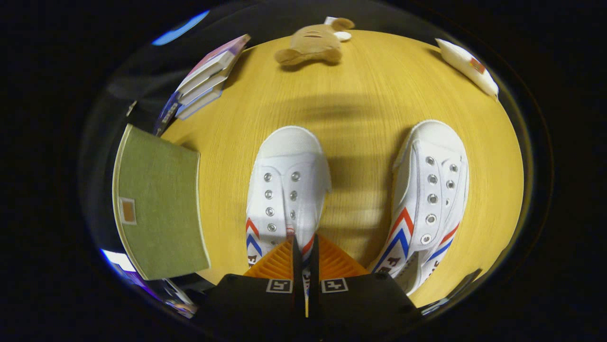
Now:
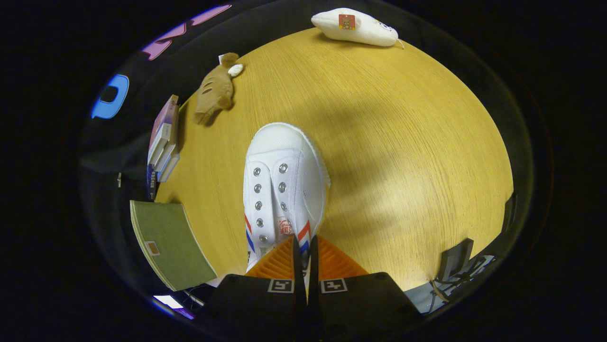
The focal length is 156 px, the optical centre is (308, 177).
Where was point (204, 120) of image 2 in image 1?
[292, 61]
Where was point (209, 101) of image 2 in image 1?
[313, 45]
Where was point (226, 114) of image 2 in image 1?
[326, 68]
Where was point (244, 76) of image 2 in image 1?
[352, 46]
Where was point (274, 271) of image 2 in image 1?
on the gripper
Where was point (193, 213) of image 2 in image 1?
[211, 171]
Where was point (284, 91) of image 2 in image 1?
[412, 81]
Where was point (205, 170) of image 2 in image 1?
[263, 119]
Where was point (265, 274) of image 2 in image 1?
on the gripper
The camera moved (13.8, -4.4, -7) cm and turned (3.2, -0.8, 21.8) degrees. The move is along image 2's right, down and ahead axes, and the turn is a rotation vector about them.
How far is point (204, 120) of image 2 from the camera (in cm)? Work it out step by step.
Match in image 1: (292, 61)
Lens distortion: too large to triangulate
Depth ≈ 28.6 cm
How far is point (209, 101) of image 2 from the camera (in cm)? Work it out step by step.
Match in image 1: (313, 45)
Lens distortion: too large to triangulate
Depth ≈ 26.2 cm
